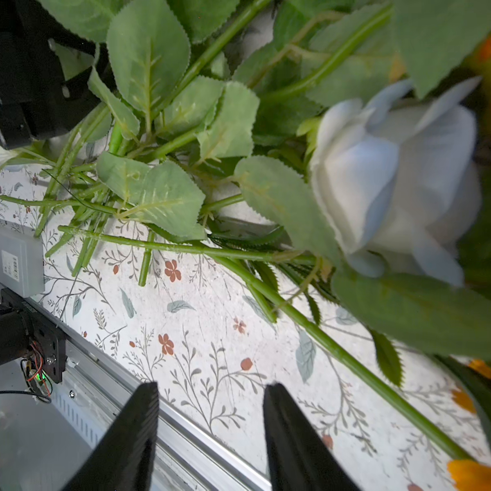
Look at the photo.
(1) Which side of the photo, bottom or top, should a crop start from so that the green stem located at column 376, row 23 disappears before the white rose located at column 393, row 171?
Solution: Top
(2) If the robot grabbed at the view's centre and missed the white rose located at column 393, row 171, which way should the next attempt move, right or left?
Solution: Right
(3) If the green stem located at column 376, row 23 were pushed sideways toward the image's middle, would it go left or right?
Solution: Left
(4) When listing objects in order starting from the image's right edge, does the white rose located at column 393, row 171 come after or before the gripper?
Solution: Before
